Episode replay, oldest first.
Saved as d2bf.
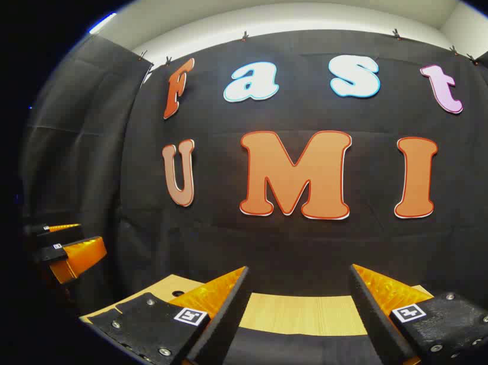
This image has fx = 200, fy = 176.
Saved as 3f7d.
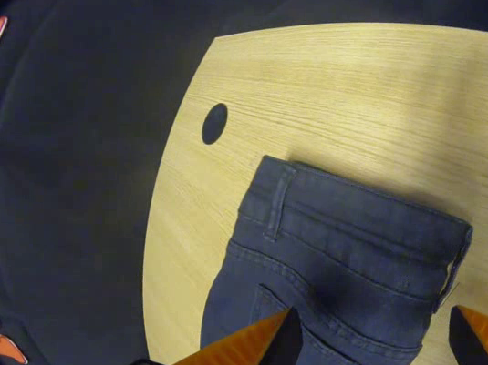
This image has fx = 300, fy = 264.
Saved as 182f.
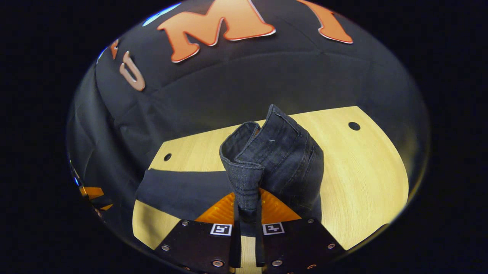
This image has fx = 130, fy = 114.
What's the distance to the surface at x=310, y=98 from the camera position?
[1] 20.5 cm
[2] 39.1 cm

[2] 39.1 cm

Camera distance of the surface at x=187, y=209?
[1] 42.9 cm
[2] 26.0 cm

[2] 26.0 cm

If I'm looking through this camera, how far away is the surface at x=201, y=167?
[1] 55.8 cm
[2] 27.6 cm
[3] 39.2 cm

[3] 39.2 cm

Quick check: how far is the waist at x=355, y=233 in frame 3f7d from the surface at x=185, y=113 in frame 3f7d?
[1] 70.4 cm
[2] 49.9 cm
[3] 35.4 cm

[3] 35.4 cm

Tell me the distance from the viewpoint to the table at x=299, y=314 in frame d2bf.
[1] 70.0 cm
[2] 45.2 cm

[2] 45.2 cm

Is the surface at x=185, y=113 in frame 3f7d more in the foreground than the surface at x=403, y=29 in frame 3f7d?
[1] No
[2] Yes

[1] No

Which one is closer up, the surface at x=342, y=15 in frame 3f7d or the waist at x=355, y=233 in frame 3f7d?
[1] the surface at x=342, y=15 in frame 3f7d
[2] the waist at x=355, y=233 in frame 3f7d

[2] the waist at x=355, y=233 in frame 3f7d

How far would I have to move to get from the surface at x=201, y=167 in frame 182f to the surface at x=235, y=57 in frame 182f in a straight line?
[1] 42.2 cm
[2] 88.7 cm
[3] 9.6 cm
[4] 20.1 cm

[1] 42.2 cm

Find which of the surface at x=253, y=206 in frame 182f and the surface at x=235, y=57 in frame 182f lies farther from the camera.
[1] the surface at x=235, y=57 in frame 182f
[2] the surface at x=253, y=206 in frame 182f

[1] the surface at x=235, y=57 in frame 182f

